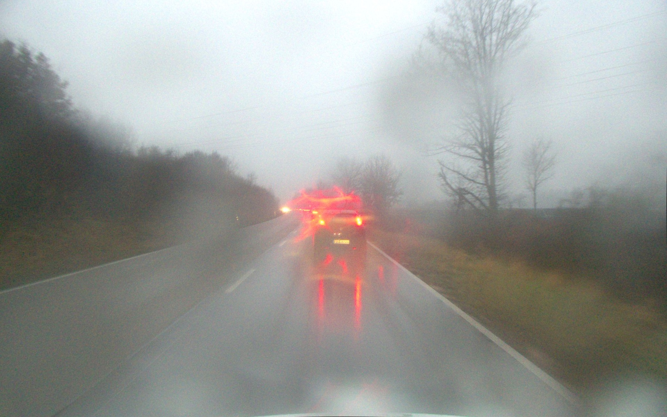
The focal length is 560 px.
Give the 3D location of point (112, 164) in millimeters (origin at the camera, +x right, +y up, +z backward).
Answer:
(-11430, 1931, -28326)

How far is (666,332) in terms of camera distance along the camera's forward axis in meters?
7.99

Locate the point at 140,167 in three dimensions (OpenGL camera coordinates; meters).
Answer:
(-11.72, 2.10, -33.09)

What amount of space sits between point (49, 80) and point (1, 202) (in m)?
4.68

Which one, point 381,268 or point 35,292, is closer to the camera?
point 35,292

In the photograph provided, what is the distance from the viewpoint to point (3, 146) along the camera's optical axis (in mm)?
19269

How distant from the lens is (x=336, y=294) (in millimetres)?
16493

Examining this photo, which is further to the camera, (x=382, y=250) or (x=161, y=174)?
(x=161, y=174)

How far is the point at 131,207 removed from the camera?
2964 centimetres

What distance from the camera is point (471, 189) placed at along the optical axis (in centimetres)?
3673

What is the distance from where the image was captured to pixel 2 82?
18.2 m

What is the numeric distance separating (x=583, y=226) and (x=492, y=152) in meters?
18.5

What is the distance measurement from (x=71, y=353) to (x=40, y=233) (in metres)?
14.7

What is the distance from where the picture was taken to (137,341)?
21.2 feet

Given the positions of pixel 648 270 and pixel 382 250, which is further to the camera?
pixel 382 250

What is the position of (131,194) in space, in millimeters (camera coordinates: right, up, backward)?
(-11563, 561, -31195)

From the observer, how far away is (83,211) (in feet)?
80.0

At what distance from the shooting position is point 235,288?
10.7m

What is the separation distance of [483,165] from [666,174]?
2335 cm

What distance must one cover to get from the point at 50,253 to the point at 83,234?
4040mm

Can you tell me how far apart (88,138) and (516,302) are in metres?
22.9

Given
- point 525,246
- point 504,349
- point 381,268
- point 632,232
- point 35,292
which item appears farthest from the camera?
point 525,246

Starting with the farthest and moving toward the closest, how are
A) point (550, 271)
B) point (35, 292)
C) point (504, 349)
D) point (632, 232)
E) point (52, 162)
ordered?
point (52, 162)
point (550, 271)
point (632, 232)
point (35, 292)
point (504, 349)
